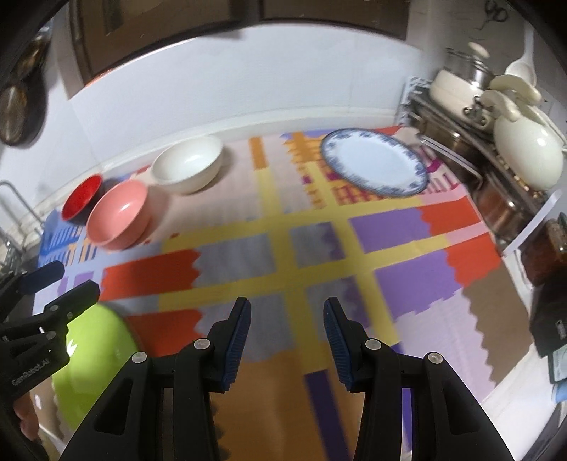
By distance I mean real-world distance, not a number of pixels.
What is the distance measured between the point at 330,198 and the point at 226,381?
0.920ft

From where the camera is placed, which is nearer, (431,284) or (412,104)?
(431,284)

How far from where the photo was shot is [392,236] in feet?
0.881

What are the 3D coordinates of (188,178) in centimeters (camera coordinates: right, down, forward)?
(-13.5, -8.9, 26.8)

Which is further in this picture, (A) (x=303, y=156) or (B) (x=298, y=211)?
(A) (x=303, y=156)

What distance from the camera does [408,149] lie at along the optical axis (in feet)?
1.213

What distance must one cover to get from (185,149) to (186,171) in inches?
1.55

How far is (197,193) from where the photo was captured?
0.321 m

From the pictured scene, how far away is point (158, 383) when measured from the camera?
60 millimetres

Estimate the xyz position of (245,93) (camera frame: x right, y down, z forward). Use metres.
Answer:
(-0.076, -0.273, 0.322)

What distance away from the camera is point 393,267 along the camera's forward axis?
0.797 feet

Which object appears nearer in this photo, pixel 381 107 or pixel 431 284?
pixel 431 284

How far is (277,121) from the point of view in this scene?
373 millimetres

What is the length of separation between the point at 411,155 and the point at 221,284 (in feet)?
1.359

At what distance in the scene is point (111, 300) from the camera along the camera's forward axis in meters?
0.220

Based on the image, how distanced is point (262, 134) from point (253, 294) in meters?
0.308

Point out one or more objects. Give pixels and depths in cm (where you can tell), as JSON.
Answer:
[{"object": "metal rack", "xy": [471, 166]}, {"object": "dark box", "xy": [549, 319]}, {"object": "blue-rimmed white plate", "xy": [372, 166], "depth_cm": 34.7}]

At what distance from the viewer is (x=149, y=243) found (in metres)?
0.270
